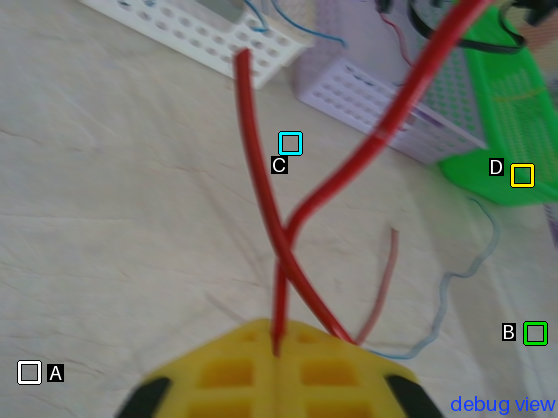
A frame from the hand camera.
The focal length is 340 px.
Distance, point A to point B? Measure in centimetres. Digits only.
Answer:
63.5
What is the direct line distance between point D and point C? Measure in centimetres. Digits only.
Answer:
30.4
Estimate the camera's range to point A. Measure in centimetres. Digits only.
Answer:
18.3
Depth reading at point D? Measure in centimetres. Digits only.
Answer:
42.4
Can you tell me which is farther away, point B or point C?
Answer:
point B
